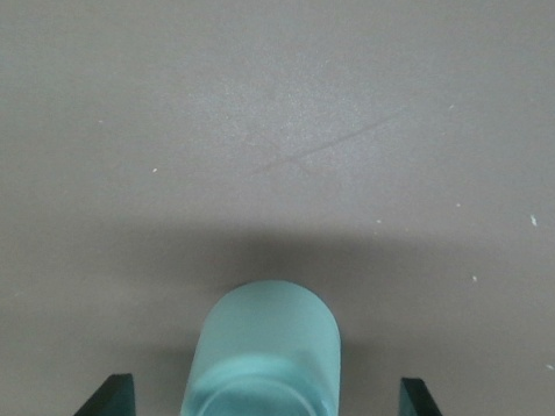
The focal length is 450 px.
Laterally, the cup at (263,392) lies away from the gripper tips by 0.002 m left.
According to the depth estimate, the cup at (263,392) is 0.151 m from the camera.
